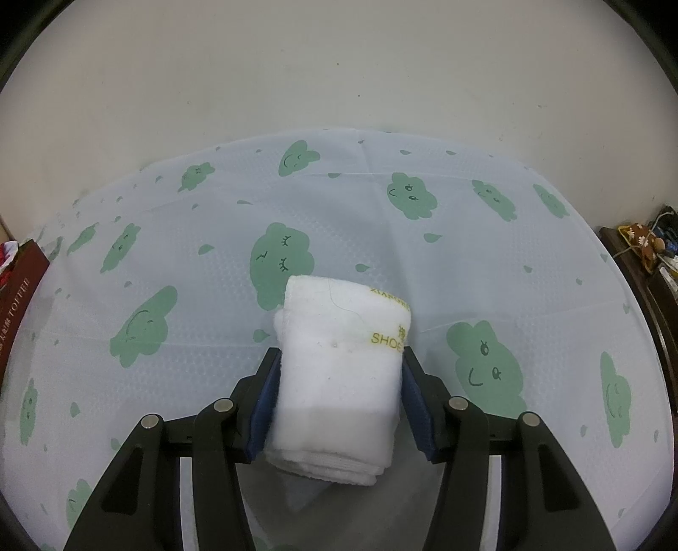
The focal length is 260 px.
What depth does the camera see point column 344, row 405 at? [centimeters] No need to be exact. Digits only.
9
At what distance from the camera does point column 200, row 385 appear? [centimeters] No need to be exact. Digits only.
11
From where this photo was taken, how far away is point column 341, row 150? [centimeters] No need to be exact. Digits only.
26
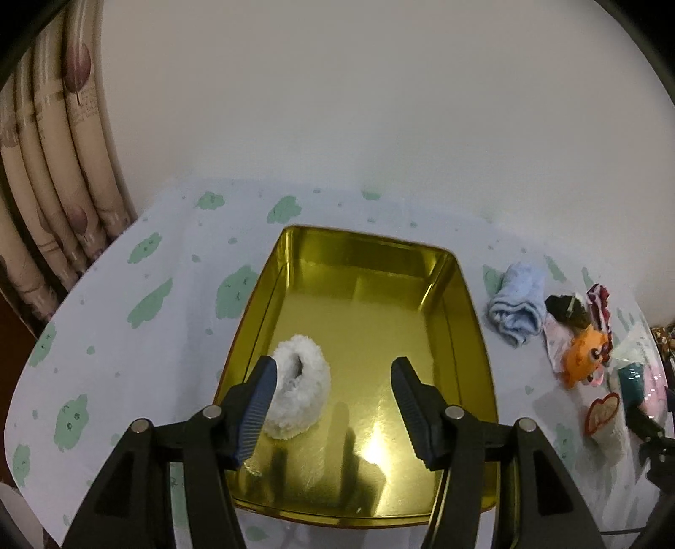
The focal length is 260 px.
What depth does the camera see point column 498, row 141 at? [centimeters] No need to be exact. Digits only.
29
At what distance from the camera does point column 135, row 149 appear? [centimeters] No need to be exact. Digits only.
39
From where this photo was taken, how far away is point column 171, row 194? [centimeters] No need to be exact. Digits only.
39
